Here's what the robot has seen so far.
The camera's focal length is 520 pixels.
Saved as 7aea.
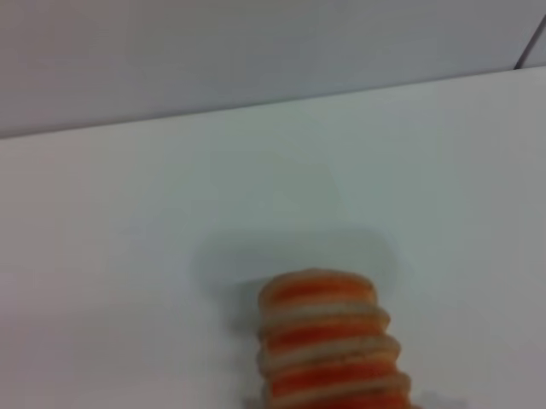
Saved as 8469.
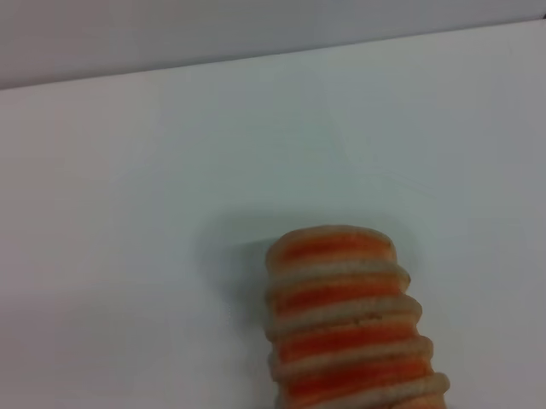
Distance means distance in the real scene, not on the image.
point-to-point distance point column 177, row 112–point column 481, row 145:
18.4 cm
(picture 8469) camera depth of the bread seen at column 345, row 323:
21.7 cm
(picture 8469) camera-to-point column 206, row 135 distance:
31.8 cm
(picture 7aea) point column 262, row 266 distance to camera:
31.5 cm
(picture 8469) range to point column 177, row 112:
32.5 cm
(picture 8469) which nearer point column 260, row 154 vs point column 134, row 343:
point column 134, row 343
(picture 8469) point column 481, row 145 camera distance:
30.9 cm
